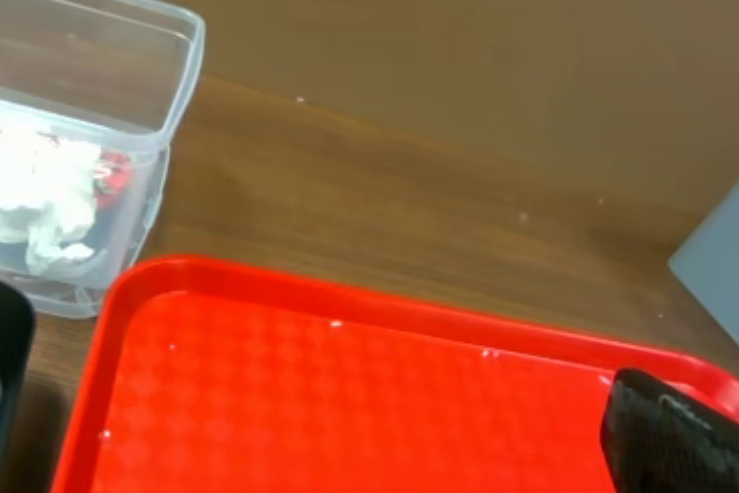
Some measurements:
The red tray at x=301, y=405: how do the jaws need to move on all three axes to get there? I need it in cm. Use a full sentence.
The hand-frame displacement from the fingertips to the red tray is 0.5 cm right, 16.6 cm down and 16.2 cm forward.
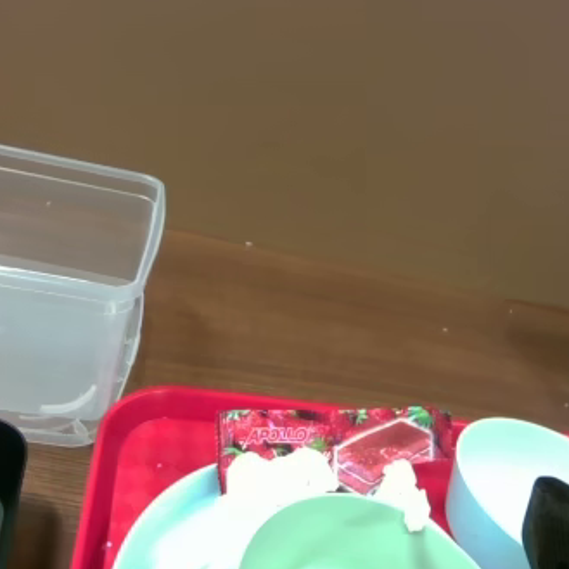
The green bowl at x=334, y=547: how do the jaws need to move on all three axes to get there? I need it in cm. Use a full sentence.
The hand-frame displacement from the fingertips to the green bowl is 3.8 cm right, 14.7 cm down and 11.8 cm forward.
